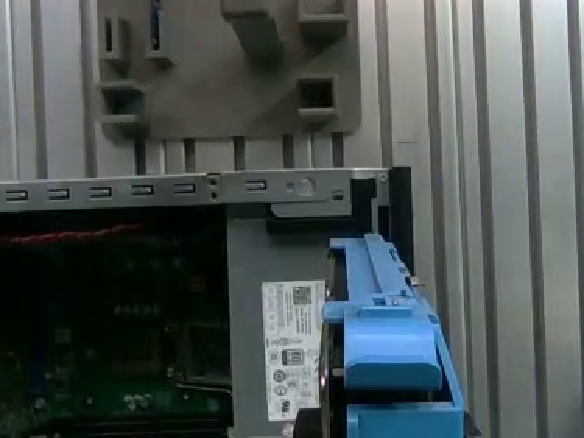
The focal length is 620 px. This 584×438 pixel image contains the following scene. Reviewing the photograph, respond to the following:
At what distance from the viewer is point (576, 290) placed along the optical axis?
0.50 m

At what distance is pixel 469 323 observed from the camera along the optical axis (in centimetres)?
50.3

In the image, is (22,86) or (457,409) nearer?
(457,409)

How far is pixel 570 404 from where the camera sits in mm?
501

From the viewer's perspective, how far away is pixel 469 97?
49.6cm

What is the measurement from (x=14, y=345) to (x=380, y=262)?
14.78 inches

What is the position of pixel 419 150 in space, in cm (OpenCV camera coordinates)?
(10.5, -5.6, 49.9)

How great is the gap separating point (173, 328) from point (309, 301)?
0.580 ft

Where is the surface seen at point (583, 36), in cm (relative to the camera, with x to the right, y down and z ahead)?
(24.2, -15.1, 48.9)

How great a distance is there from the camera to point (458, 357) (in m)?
0.50

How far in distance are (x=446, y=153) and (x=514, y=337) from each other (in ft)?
0.53

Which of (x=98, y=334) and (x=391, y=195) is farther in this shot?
(x=98, y=334)

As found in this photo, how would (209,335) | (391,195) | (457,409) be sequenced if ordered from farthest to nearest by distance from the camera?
(209,335)
(391,195)
(457,409)

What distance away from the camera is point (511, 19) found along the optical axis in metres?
0.49

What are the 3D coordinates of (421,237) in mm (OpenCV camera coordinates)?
(106, 15, 502)

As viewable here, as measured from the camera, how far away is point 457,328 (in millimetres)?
503

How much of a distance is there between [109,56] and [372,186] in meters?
0.25

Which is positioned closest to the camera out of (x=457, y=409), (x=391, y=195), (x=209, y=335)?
(x=457, y=409)

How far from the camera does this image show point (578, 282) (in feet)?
1.63

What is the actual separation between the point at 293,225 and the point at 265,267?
0.03m

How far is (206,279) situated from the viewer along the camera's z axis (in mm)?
484

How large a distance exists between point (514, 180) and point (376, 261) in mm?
367

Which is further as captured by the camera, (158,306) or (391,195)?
(158,306)
